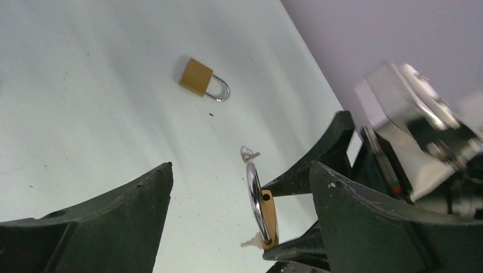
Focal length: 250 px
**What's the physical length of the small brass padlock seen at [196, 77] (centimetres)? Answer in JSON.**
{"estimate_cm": 10.3}

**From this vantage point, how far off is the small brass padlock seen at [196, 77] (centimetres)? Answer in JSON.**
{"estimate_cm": 46.0}

